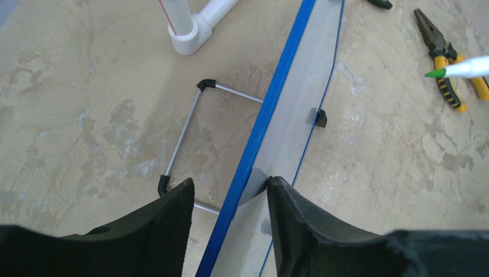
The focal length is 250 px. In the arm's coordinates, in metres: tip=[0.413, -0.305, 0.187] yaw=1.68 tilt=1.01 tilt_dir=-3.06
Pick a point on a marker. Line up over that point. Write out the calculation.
Marker: at (473, 68)
Where the gripper would land: (234, 181)
Error right in the image ≈ 0.097 m
Error up in the image ≈ 0.046 m
Image right, in the arm's axes = (cos(yaw), sin(yaw)) = (cos(1.68), sin(1.68)) = (-0.109, 0.994)
Image up, in the arm's axes = (-sin(yaw), cos(yaw)) = (-0.994, -0.109)
Move = error right × image right + error up × image up = 0.097 × (-0.109, 0.994) + 0.046 × (-0.994, -0.109) = (-0.056, 0.091) m
Target = tip + move = (0.413, -0.305) + (-0.056, 0.091) = (0.357, -0.214) m
Distance to move = √((-0.056)² + 0.091²) = 0.107 m
Lined up before the move (within 0.02 m)? 0.107 ≥ 0.02, so no
